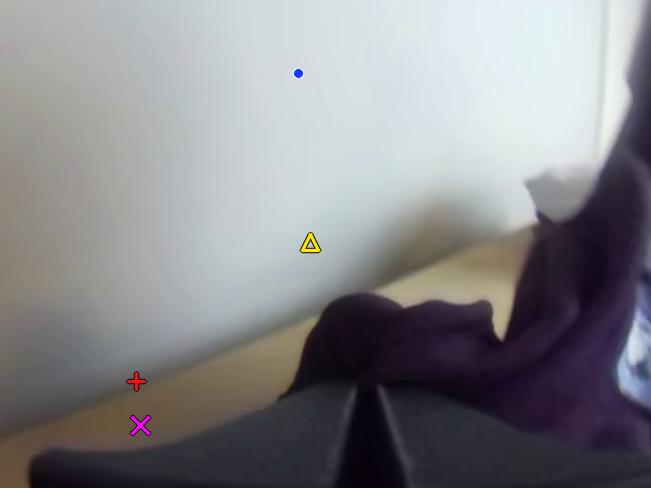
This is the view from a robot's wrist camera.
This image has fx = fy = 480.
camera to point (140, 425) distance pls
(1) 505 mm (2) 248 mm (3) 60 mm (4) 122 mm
(1) 505 mm
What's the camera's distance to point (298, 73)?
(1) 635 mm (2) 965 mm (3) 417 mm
(1) 635 mm
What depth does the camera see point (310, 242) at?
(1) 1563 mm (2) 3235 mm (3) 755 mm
(3) 755 mm
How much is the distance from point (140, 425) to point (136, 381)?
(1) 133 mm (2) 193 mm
(2) 193 mm
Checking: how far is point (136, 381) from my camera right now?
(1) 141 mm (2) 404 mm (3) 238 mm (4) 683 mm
(4) 683 mm
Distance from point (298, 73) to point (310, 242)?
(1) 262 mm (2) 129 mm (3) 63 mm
(1) 262 mm
